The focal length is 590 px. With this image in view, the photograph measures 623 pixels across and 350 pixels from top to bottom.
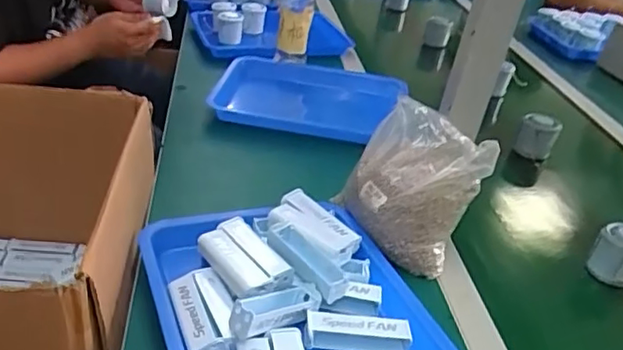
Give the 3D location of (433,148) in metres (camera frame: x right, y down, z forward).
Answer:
(0.137, -0.028, 0.712)

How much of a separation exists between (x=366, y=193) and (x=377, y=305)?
0.141 meters

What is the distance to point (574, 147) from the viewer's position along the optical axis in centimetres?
196.9

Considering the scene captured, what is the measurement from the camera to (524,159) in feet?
3.560

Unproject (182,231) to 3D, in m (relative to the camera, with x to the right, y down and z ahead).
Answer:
(-0.153, 0.067, 0.676)

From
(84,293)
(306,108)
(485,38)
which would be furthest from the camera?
(306,108)

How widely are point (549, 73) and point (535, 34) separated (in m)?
0.116

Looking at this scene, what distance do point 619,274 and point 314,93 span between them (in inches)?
25.53

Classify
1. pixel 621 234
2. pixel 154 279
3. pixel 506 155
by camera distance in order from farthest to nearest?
pixel 506 155 > pixel 621 234 > pixel 154 279

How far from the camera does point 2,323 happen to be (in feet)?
1.504

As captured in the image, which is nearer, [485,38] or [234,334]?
[234,334]

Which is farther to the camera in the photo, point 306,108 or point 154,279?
point 306,108

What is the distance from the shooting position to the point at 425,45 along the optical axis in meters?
1.491

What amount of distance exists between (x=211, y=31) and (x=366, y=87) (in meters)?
0.424

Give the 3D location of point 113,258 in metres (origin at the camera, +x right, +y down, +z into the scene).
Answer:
(-0.207, 0.087, 0.589)

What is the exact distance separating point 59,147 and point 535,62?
127.3 cm

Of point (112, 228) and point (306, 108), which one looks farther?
point (306, 108)

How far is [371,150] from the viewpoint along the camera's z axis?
2.417 feet

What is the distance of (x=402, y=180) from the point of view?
69.1 cm

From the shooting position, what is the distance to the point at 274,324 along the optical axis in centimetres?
55.6

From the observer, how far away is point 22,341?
46.9 centimetres

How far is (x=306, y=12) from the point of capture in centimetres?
114.9

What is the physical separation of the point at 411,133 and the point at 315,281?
0.226 m
